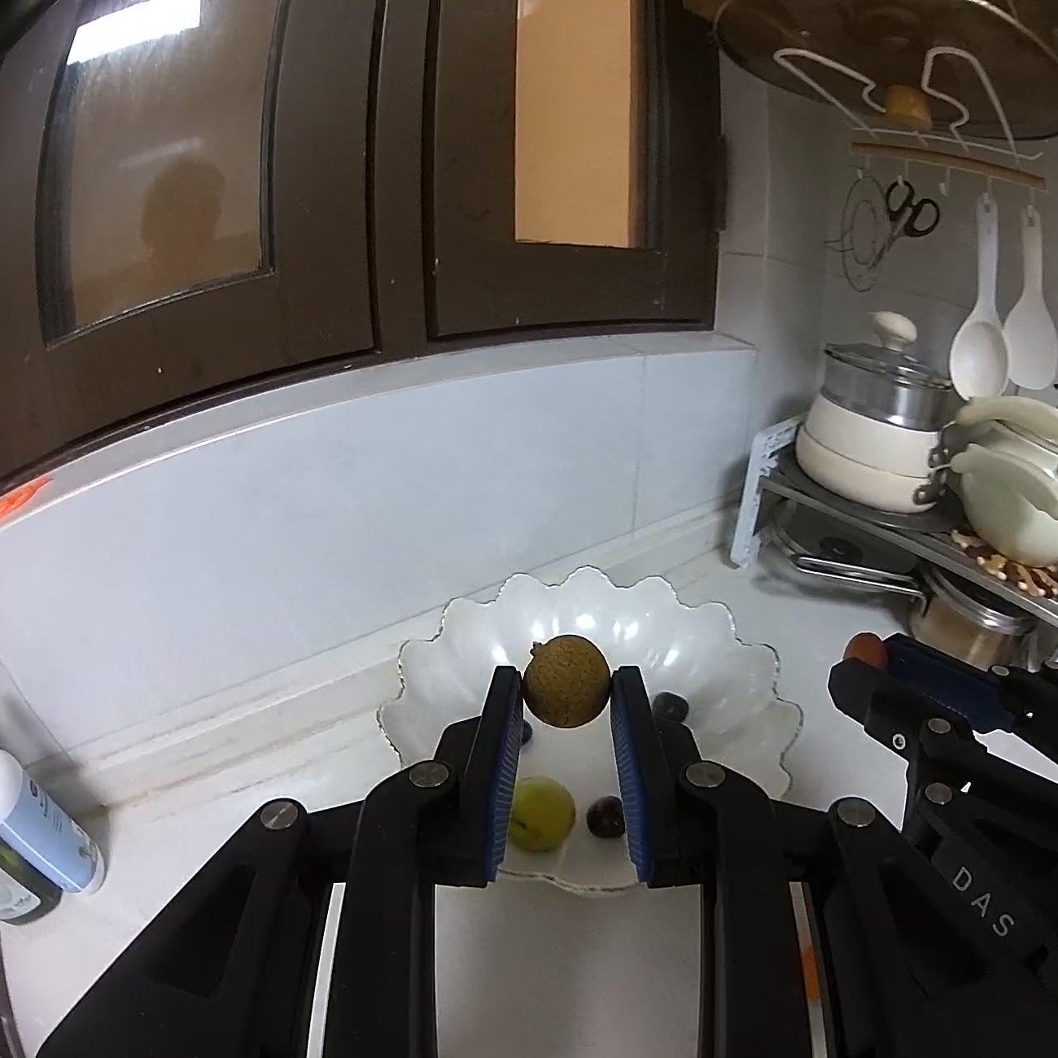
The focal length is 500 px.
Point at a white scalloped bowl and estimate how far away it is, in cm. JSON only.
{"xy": [449, 643], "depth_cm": 38.2}
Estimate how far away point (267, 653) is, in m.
0.326
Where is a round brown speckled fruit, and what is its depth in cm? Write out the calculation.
Pixel: (566, 679)
Endpoints: (561, 635), (573, 727)
Span in the image = √((573 − 561)² + (727 − 635)²) = 93 px
Actual span ≈ 2.3 cm
Depth = focal length × actual span ÷ span in the image = 500 × 2.3 ÷ 93 = 12.4 cm
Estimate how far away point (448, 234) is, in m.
0.330
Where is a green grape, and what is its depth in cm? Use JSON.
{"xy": [543, 813], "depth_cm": 26.6}
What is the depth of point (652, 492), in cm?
51.2
